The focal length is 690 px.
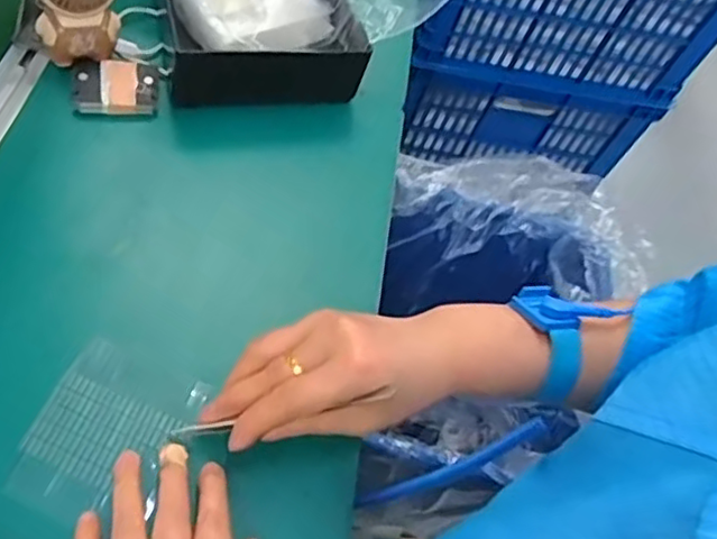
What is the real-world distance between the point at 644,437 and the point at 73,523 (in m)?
0.282

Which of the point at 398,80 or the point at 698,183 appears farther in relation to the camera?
the point at 698,183

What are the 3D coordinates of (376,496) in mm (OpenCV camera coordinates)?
(10, 190, 605)

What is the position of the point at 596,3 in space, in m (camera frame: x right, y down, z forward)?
(0.351, -0.408, 1.095)

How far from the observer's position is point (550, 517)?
28.8 centimetres

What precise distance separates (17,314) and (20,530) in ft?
0.432

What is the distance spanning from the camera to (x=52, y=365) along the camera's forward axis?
1.326 feet

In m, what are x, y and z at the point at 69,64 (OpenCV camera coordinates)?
(-0.234, -0.166, 0.513)

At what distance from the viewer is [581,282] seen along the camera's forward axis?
721 mm

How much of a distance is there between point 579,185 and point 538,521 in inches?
26.34

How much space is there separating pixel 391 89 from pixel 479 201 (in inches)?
7.68

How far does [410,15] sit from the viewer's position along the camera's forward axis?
576 mm

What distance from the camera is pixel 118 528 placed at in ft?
1.132

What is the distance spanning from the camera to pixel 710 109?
2516 mm

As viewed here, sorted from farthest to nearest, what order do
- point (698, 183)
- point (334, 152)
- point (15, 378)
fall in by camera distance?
point (698, 183) → point (334, 152) → point (15, 378)

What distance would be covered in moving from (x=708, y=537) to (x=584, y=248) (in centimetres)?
55.6

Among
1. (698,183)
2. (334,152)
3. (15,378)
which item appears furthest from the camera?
(698,183)

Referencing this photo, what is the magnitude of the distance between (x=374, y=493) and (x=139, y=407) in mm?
267

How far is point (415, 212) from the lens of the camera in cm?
75.8

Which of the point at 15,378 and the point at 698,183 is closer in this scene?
the point at 15,378

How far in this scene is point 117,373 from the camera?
1.347 ft

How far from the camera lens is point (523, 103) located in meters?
1.259
